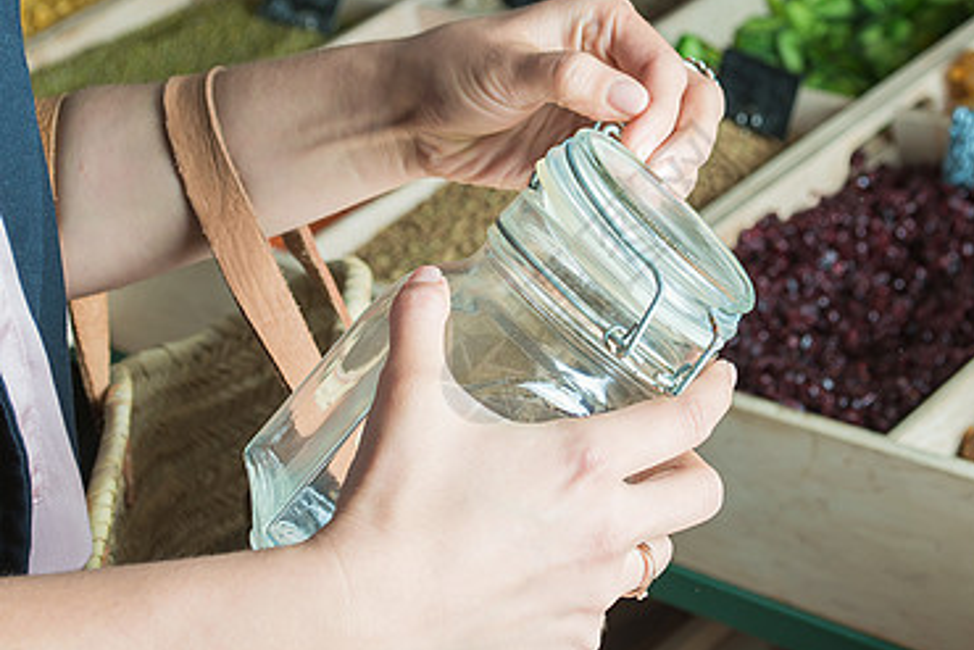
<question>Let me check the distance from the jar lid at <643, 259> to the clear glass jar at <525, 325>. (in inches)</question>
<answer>2.1 inches or so.</answer>
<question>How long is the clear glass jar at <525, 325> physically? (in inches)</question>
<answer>Around 6.4 inches, longest side.</answer>
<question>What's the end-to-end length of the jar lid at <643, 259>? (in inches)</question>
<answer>Approximately 3.1 inches.</answer>
